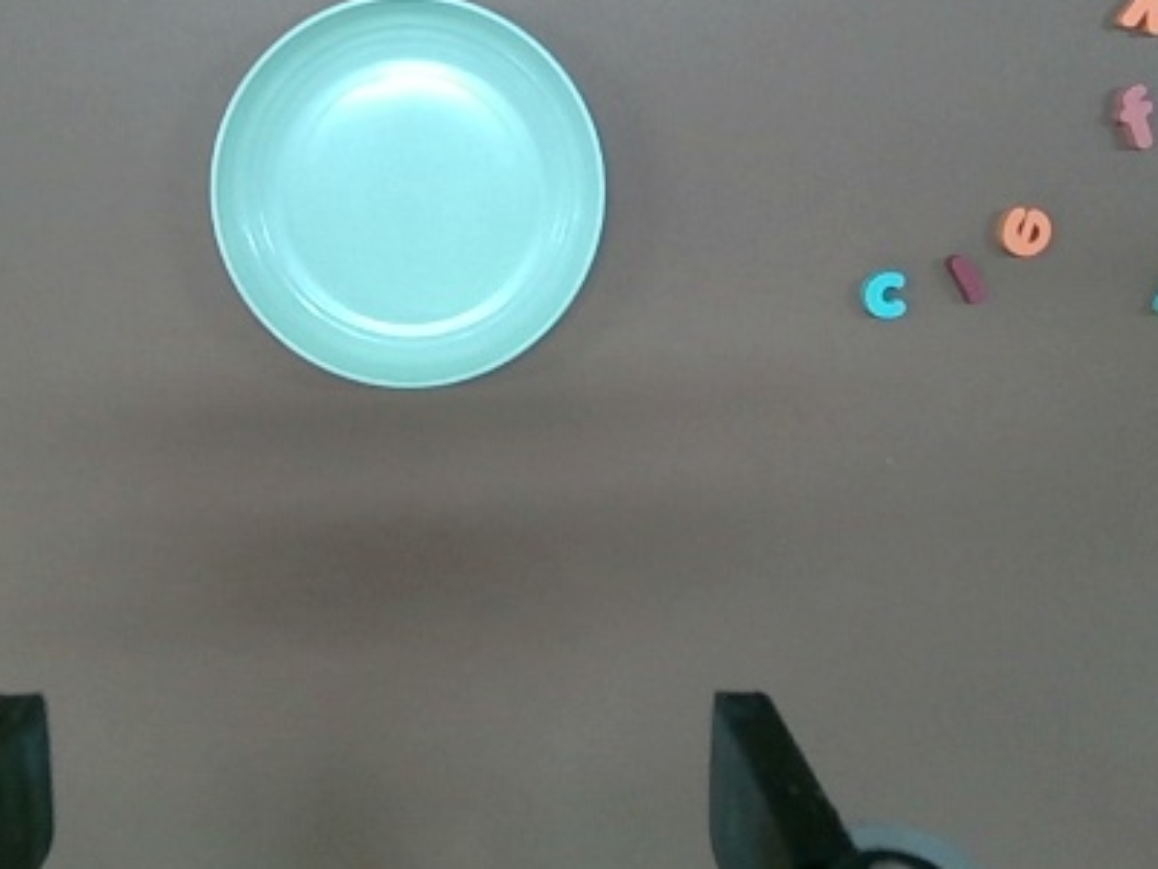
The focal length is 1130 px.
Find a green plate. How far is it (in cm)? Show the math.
Pixel: (409, 178)
Endpoints: (212, 191), (603, 191)
Size in pixels = 603 - 212 = 391 px
Physical size ≈ 19.6 cm
Depth = focal length · physical size / size in pixels = 1130 · 19.6 / 391 = 56.6 cm
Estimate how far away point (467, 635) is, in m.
0.63
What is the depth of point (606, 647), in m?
0.63
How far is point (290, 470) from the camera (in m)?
0.61
